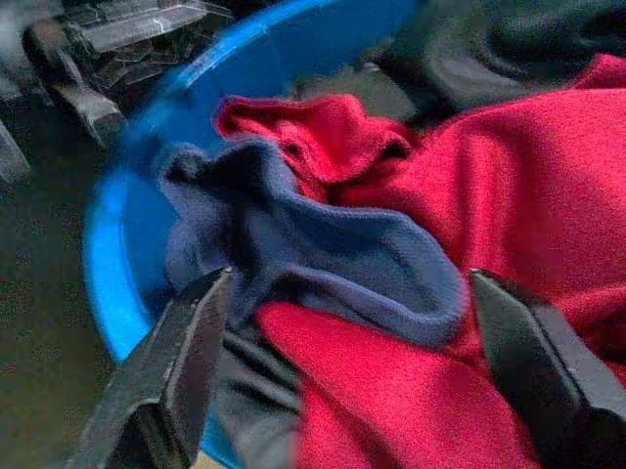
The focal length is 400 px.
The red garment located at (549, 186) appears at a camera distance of 11.1 cm.
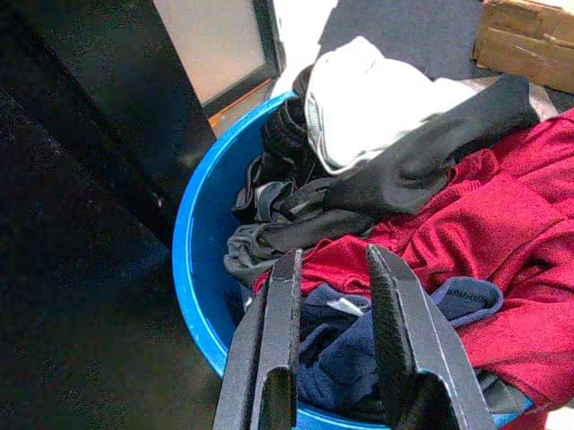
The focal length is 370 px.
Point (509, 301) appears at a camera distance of 22.9 cm.
